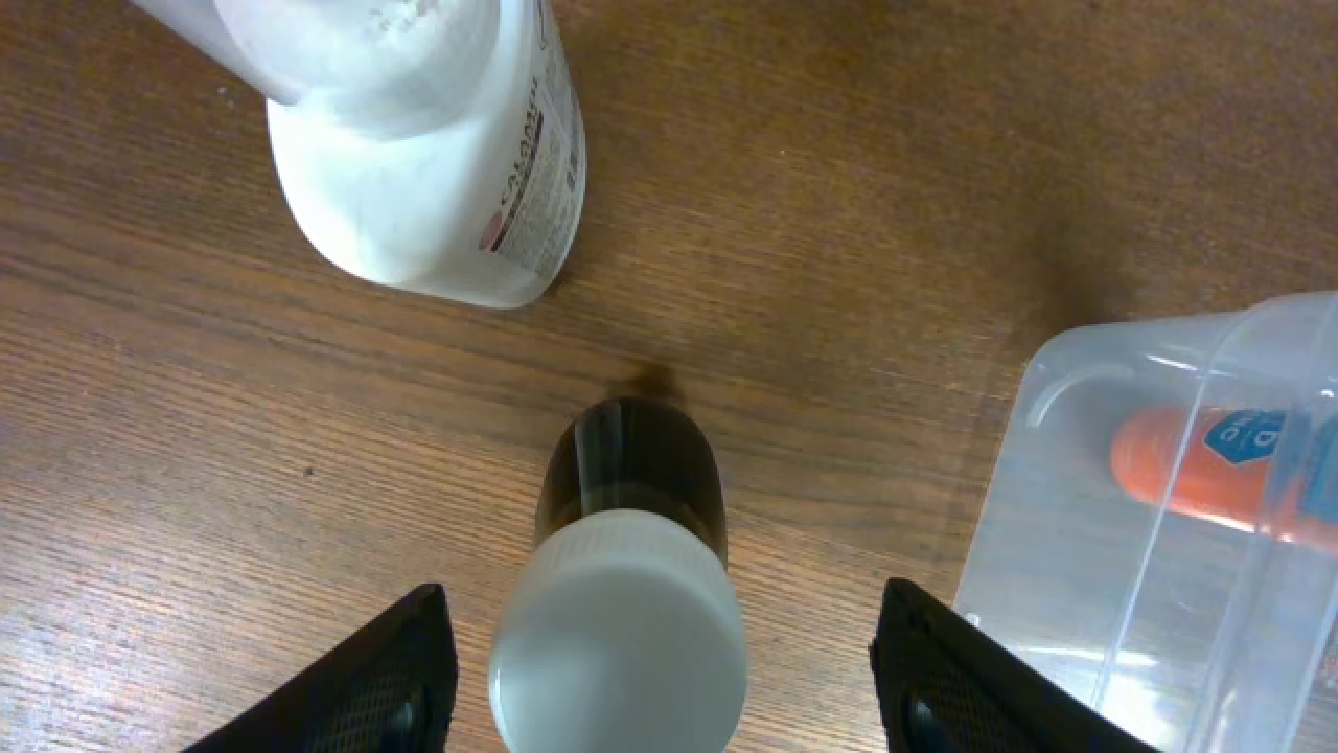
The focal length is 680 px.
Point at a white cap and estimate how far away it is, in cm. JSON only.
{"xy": [619, 647], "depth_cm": 7.5}
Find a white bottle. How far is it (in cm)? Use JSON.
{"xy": [425, 113], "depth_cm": 7.8}
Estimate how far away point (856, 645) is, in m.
0.189
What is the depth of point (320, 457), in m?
0.185
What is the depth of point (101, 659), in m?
0.188
